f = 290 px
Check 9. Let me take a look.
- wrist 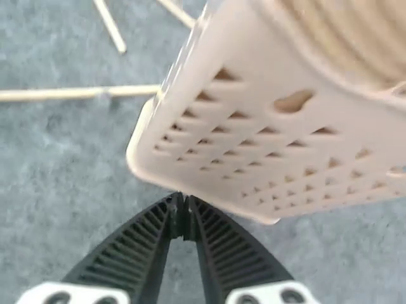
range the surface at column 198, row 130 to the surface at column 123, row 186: 4 inches
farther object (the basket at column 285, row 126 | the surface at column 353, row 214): the surface at column 353, row 214
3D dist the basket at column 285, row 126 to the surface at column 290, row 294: 3 inches
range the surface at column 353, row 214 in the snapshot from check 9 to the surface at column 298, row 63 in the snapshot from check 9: 10 inches
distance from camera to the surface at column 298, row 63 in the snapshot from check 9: 4 inches
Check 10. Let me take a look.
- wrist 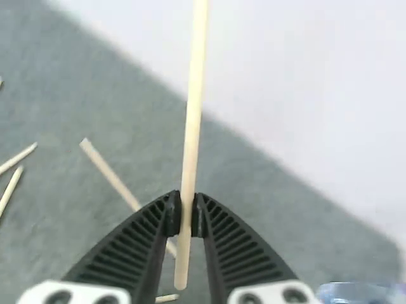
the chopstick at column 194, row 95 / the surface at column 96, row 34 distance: 13 inches
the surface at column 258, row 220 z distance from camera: 17 inches
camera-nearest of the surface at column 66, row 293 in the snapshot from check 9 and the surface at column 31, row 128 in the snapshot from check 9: the surface at column 66, row 293 in the snapshot from check 9
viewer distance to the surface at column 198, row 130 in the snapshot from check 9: 6 inches
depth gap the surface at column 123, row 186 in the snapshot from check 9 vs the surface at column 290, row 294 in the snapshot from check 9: 5 inches
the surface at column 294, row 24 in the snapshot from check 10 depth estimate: 12 inches
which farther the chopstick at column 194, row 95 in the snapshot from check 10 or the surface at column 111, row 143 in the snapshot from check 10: the surface at column 111, row 143 in the snapshot from check 10
